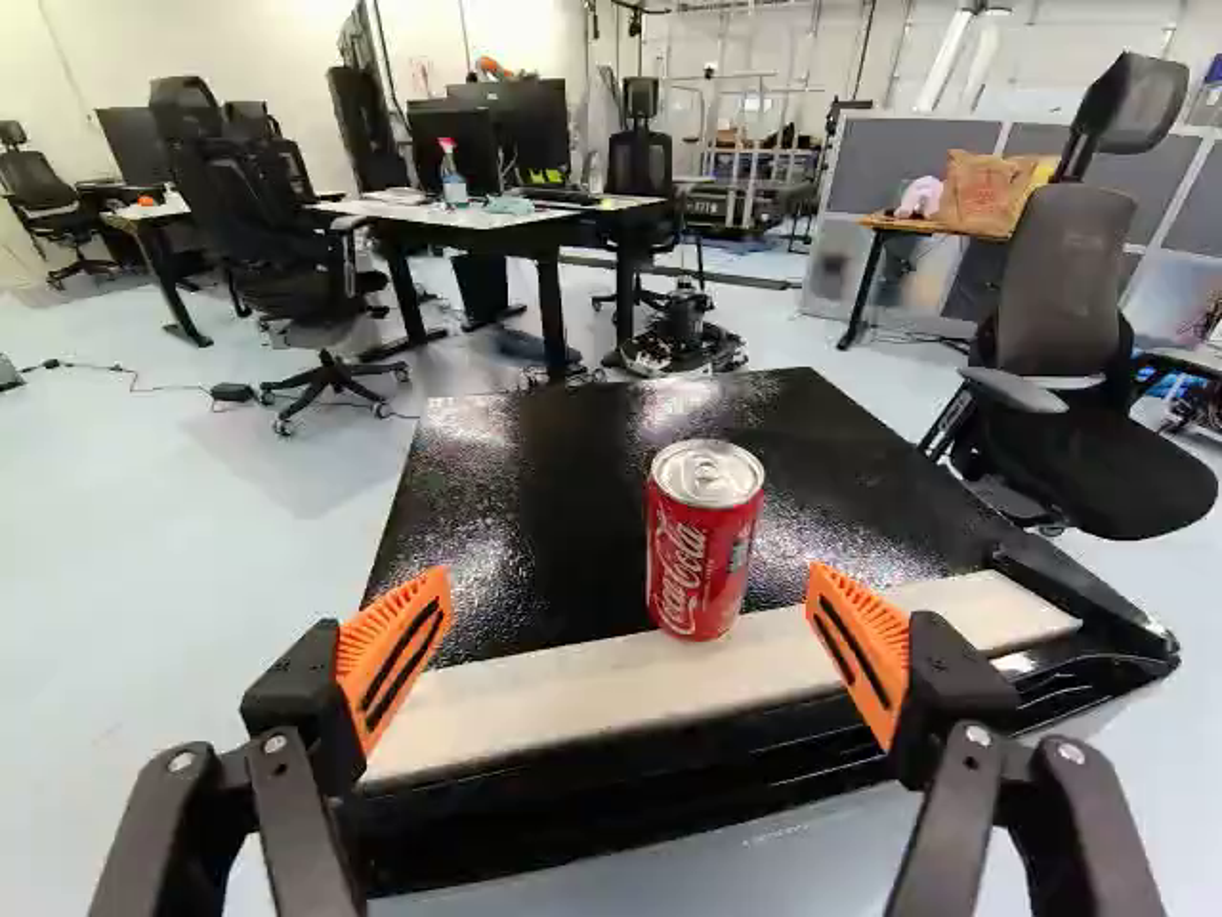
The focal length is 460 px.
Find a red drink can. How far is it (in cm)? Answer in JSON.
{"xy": [703, 545], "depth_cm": 21.3}
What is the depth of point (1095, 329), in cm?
114.6
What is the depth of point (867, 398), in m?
2.296
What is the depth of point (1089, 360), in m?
1.170
